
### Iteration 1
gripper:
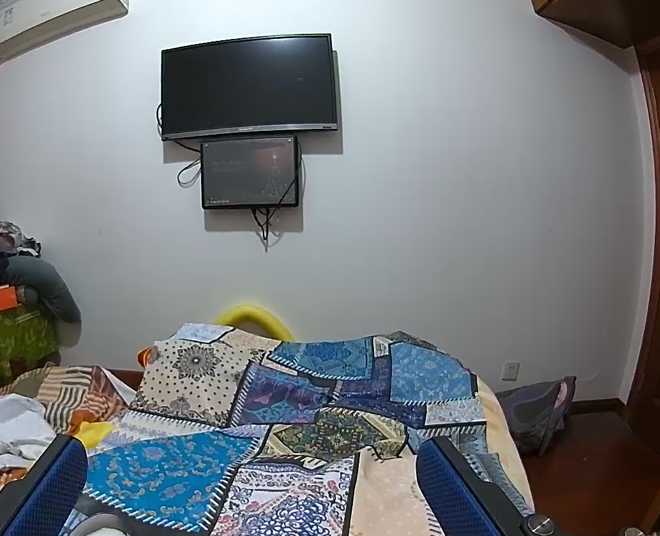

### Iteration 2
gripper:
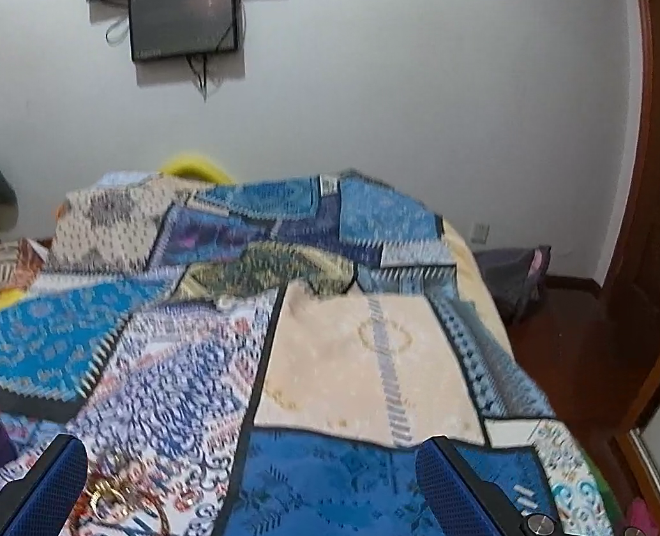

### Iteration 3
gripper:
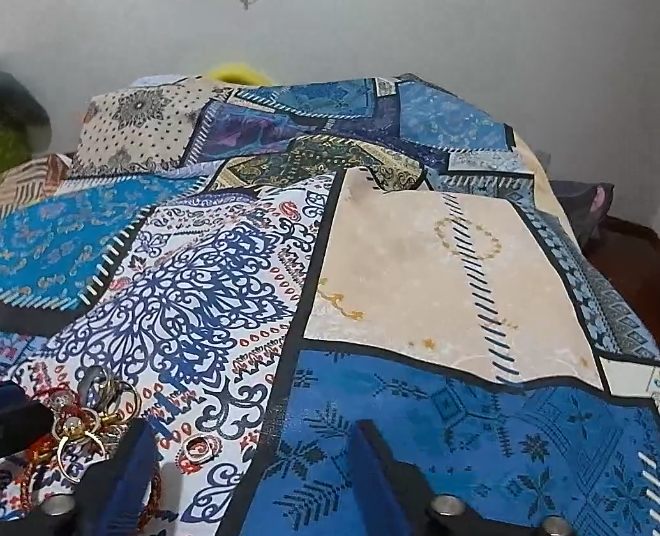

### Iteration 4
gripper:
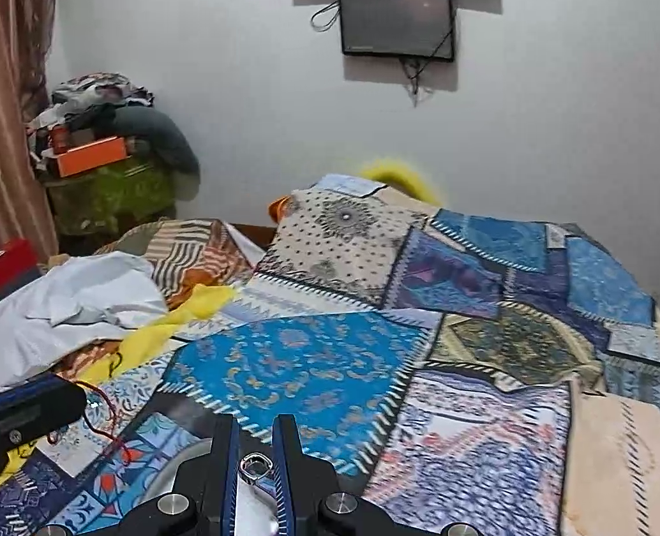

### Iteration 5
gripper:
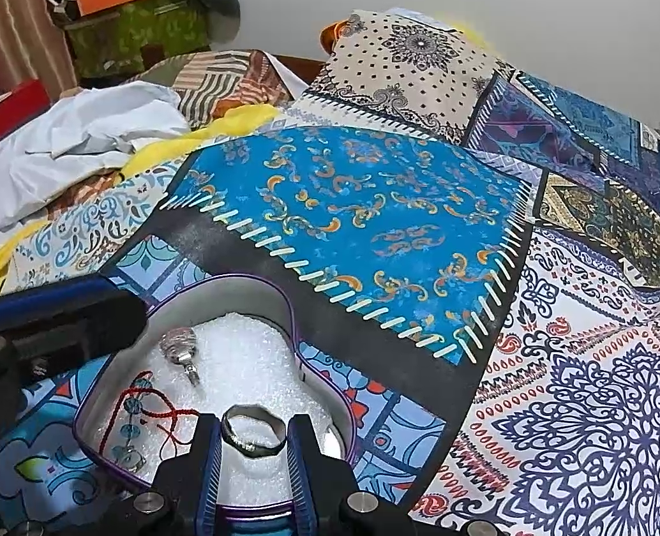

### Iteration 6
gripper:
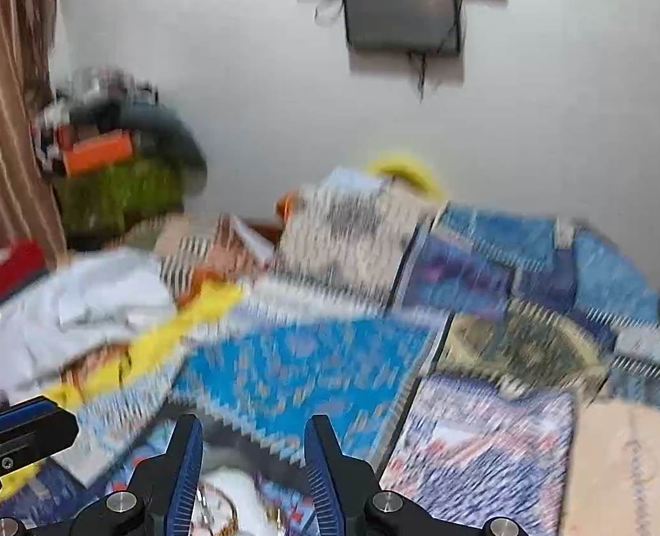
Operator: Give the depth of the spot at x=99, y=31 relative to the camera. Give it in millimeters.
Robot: 1516 millimeters
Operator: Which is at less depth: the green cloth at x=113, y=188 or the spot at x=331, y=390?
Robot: The spot at x=331, y=390
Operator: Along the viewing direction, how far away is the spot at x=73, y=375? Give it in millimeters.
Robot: 582 millimeters
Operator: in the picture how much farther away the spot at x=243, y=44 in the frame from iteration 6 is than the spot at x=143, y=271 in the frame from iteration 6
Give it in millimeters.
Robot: 473 millimeters
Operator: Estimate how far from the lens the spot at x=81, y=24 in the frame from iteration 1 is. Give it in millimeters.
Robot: 1460 millimeters
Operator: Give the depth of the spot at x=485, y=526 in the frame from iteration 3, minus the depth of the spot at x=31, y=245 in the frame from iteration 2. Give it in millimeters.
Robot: -818 millimeters
